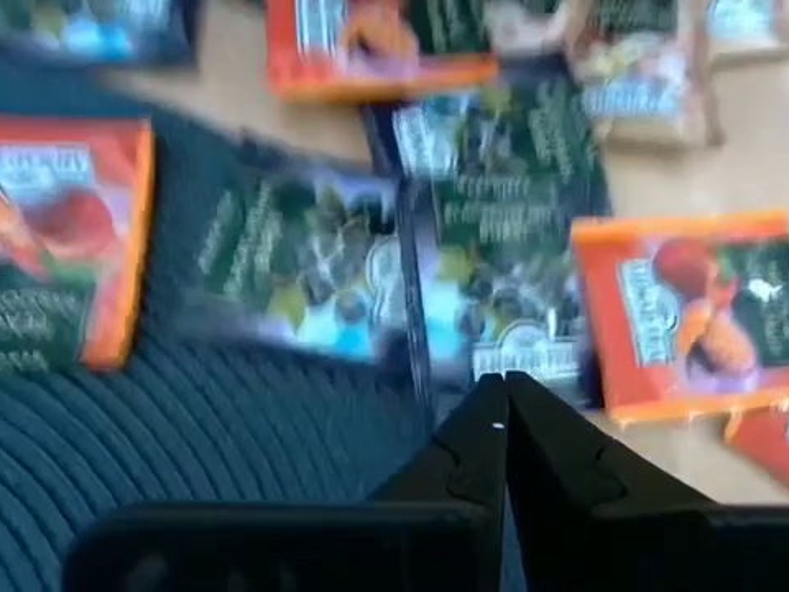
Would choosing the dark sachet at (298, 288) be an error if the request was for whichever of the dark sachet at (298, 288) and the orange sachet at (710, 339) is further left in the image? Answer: no
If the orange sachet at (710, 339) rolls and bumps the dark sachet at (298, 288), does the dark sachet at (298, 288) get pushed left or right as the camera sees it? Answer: left
